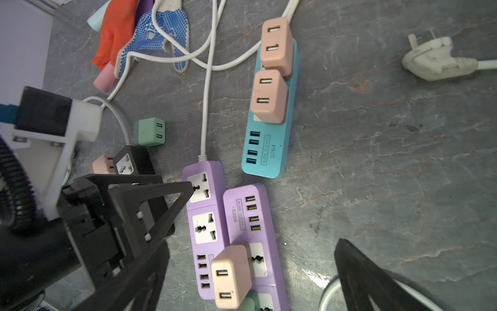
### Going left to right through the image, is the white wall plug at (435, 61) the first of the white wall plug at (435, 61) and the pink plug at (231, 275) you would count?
No.

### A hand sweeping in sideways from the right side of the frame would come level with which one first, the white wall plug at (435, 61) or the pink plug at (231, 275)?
The white wall plug.

